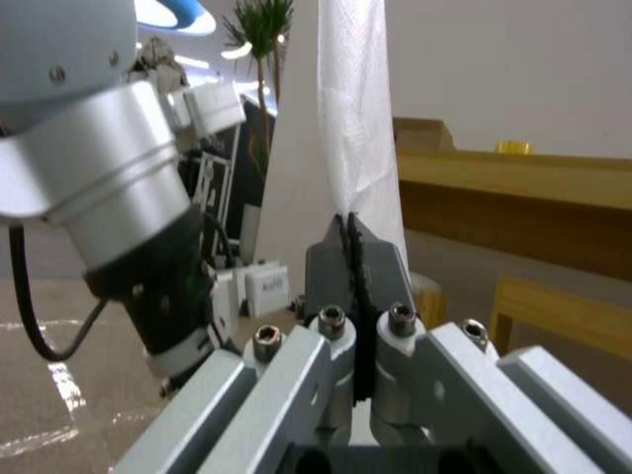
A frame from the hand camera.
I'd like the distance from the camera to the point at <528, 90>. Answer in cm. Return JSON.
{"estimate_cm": 140}
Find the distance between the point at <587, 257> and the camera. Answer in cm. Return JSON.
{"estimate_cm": 120}
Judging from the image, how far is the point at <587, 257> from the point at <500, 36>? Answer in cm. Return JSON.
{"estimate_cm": 82}
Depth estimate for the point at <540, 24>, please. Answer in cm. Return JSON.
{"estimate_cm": 138}
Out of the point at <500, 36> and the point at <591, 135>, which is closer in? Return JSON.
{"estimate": "point at <591, 135>"}
